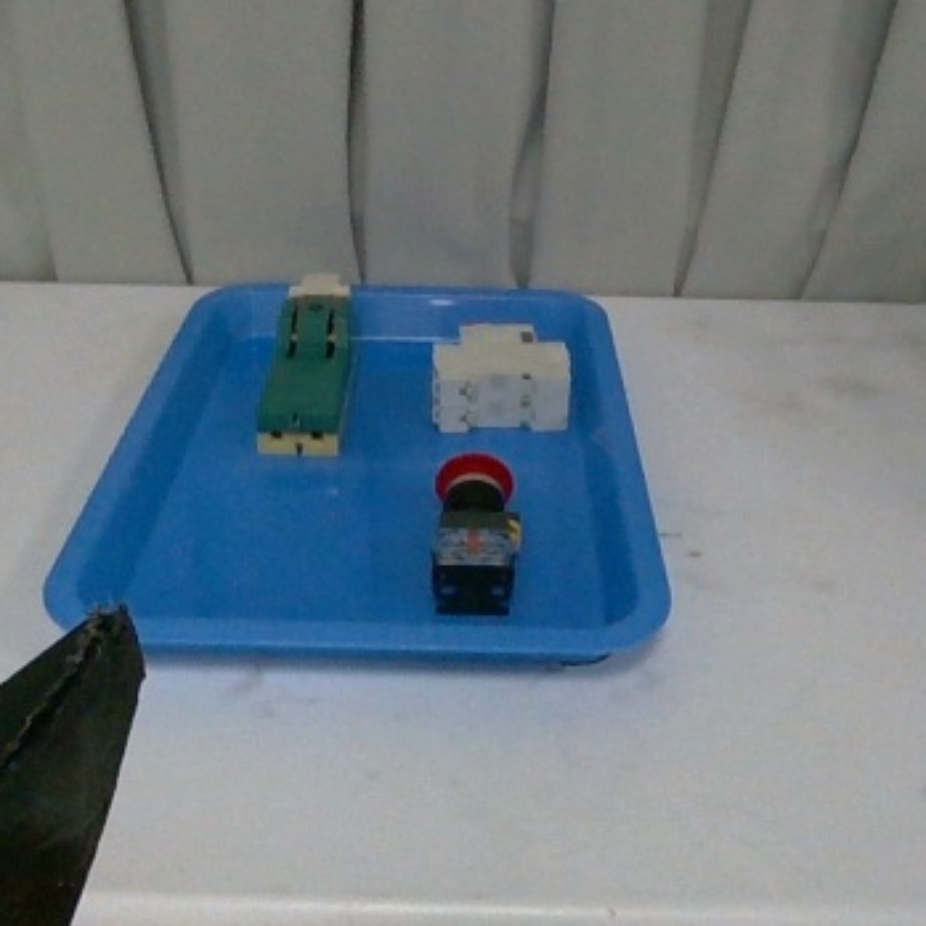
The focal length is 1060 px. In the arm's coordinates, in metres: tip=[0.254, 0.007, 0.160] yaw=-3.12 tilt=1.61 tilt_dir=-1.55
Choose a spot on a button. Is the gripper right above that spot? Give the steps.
Button: pixel (476, 529)
Going straight down, the gripper lands: below the image
Offset right in the image: about 0.006 m
Offset up in the image: about 0.310 m
Image right, in the arm's axes = (cos(yaw), sin(yaw)) = (cos(-3.12), sin(-3.12)) = (-1.000, -0.022)
Image up, in the arm's axes = (-sin(yaw), cos(yaw)) = (0.022, -1.000)
Move = offset right * image right + offset up * image up = 0.006 * (-1.000, -0.022) + 0.310 * (0.022, -1.000) = (0.001, -0.310) m
New position = tip + move = (0.254, 0.007) + (0.001, -0.310) = (0.255, -0.303) m
Length of the move = sqrt(0.001^2 + (-0.310)^2) = 0.310 m
Lined up (within 0.02 m)? 0.310 >= 0.02, so no
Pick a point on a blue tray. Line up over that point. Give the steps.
Blue tray: pixel (141, 547)
Going straight down, the gripper lands: below the image
Offset right in the image: about -0.152 m
Offset up in the image: about 0.330 m
Image right, in the arm's axes = (cos(yaw), sin(yaw)) = (cos(-3.12), sin(-3.12)) = (-1.000, -0.022)
Image up, in the arm's axes = (-sin(yaw), cos(yaw)) = (0.022, -1.000)
Move = offset right * image right + offset up * image up = -0.152 * (-1.000, -0.022) + 0.330 * (0.022, -1.000) = (0.159, -0.327) m
New position = tip + move = (0.254, 0.007) + (0.159, -0.327) = (0.413, -0.320) m
Length of the move = sqrt(0.159^2 + (-0.327)^2) = 0.364 m
Lined up to begin with (within 0.02 m)? 0.364 >= 0.02, so no
